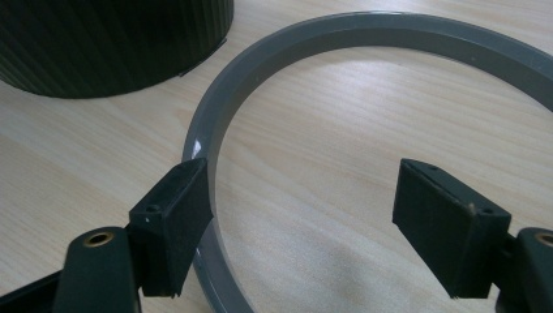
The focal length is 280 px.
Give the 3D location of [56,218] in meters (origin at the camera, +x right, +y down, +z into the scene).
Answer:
(-0.113, 0.032, 0.145)

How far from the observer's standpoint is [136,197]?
0.495 ft

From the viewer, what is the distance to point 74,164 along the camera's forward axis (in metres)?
0.162

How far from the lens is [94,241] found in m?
0.062

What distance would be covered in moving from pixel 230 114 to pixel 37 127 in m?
0.122

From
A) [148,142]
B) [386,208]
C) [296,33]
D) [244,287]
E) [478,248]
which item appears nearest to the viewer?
[478,248]

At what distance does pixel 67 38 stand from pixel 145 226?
0.481ft

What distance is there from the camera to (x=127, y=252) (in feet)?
0.188

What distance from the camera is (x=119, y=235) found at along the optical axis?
62mm

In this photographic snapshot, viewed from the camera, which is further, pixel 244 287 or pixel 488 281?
pixel 244 287

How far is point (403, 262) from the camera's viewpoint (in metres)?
0.134

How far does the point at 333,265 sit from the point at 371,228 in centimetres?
2.7

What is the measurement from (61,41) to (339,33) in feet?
0.575

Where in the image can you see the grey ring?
(364, 30)

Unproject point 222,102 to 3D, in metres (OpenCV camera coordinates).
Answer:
(-0.031, -0.032, 0.166)

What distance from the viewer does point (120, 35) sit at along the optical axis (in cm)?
16.2

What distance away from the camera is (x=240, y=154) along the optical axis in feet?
0.545

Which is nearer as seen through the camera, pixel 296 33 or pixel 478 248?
pixel 478 248
